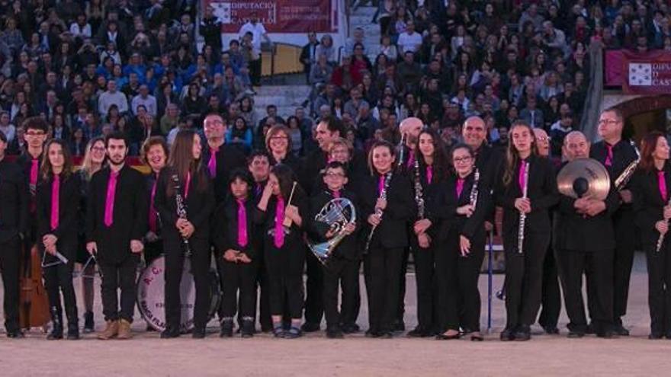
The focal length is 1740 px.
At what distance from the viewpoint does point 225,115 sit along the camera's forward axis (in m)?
27.6

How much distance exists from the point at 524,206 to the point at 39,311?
453 centimetres

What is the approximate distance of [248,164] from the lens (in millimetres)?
15867

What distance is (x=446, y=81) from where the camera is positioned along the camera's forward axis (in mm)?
29016

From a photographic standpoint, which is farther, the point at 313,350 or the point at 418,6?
the point at 418,6

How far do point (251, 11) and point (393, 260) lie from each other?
17293mm

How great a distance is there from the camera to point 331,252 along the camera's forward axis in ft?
50.4

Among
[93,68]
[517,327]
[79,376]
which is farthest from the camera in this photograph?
[93,68]

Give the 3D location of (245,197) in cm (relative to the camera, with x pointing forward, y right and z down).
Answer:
(1552, -81, 8)

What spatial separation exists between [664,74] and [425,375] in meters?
17.7

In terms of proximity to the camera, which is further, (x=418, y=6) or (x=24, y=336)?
(x=418, y=6)

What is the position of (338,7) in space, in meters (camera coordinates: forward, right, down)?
(32.38, 0.05, -3.37)

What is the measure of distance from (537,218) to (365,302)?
11.8 feet

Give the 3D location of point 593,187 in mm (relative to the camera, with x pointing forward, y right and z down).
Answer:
(15344, 2280, -7)

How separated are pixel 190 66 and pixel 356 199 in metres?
14.9

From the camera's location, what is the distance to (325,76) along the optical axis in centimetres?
2994

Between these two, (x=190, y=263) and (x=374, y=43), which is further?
(x=374, y=43)

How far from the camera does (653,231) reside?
1541cm

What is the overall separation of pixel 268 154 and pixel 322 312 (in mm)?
1575

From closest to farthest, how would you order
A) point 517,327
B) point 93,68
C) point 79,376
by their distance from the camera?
point 79,376
point 517,327
point 93,68

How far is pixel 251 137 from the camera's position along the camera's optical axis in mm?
26906

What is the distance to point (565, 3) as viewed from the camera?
3203cm

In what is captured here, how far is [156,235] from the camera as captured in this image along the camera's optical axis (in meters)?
15.9
